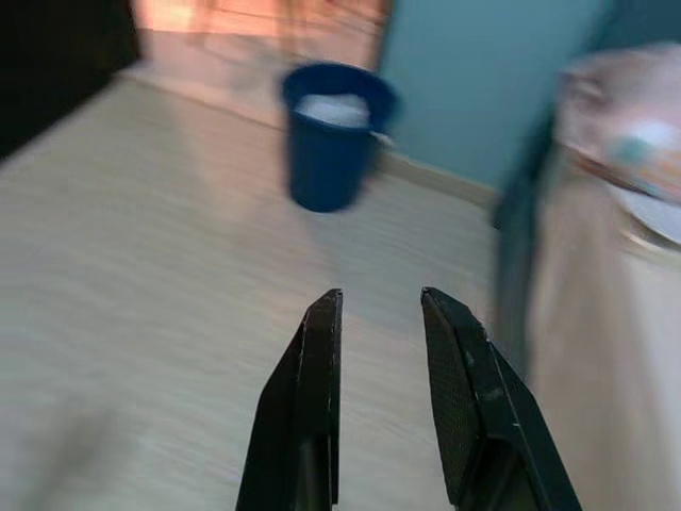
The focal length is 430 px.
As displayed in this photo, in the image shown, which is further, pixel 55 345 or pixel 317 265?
pixel 317 265

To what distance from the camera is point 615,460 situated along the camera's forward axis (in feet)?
1.330

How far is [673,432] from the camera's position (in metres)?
0.374

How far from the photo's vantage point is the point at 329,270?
1.007 metres

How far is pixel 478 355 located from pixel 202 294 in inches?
35.33

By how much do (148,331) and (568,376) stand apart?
0.736m

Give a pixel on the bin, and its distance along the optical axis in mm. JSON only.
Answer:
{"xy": [333, 148], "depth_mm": 952}

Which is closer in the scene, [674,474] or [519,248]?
[674,474]

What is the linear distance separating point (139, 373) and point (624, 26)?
3.696 ft

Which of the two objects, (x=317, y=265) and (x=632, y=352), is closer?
(x=632, y=352)

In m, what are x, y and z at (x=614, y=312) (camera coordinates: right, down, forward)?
(0.322, 0.071, 0.501)

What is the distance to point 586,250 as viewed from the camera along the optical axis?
60.4 centimetres

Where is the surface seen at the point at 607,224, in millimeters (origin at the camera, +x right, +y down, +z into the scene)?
(369, -38, 590)

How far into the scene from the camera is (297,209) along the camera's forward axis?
1.134 meters

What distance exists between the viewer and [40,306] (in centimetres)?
85.7

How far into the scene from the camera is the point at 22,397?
782mm

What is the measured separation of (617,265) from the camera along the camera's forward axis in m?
0.536

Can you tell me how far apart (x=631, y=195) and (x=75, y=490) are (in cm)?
97.4
